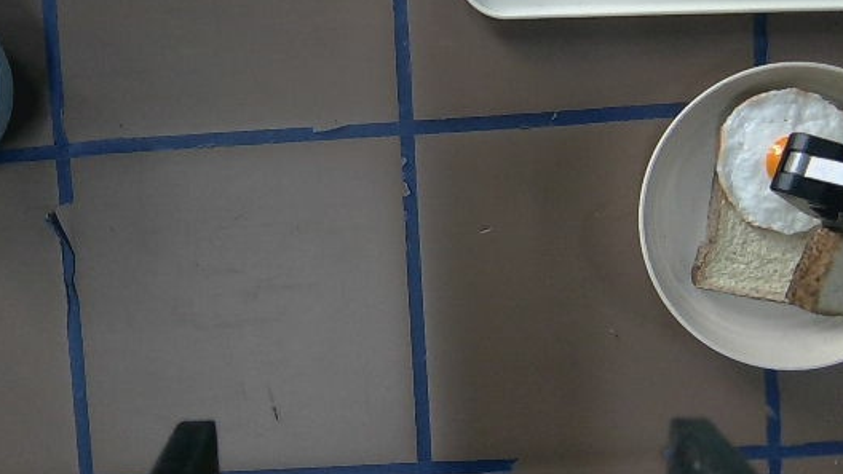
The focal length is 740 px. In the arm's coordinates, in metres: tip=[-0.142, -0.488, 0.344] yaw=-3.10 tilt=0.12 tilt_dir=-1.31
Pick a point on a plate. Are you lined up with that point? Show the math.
Plate: at (763, 334)
Going straight down, the gripper lands at: (415, 256)
Offset right in the picture ≈ 0.231 m
Offset up in the picture ≈ -0.054 m
Picture right, in the arm's axes = (cos(yaw), sin(yaw)) = (cos(-3.10), sin(-3.10)) = (-0.999, -0.042)
Picture up, in the arm's axes = (-sin(yaw), cos(yaw)) = (0.042, -0.999)
Move = offset right × picture right + offset up × picture up = 0.231 × (-0.999, -0.042) + (-0.054) × (0.042, -0.999) = (-0.233, 0.044) m
Goal = tip + move = (-0.142, -0.488) + (-0.233, 0.044) = (-0.375, -0.444) m
Distance to move = √((-0.233)² + 0.044²) = 0.237 m
Lined up (within 0.02 m)? 0.237 ≥ 0.02, so no
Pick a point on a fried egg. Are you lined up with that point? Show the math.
Fried egg: at (755, 130)
Going straight down, the gripper lands at: (415, 256)
Offset right in the picture ≈ 0.218 m
Offset up in the picture ≈ 0.081 m
Picture right, in the arm's axes = (cos(yaw), sin(yaw)) = (cos(-3.10), sin(-3.10)) = (-0.999, -0.042)
Picture up, in the arm's axes = (-sin(yaw), cos(yaw)) = (0.042, -0.999)
Move = offset right × picture right + offset up × picture up = 0.218 × (-0.999, -0.042) + 0.081 × (0.042, -0.999) = (-0.214, -0.090) m
Goal = tip + move = (-0.142, -0.488) + (-0.214, -0.090) = (-0.356, -0.578) m
Distance to move = √((-0.214)² + (-0.090)²) = 0.232 m
Lined up (within 0.02 m)? 0.232 ≥ 0.02, so no
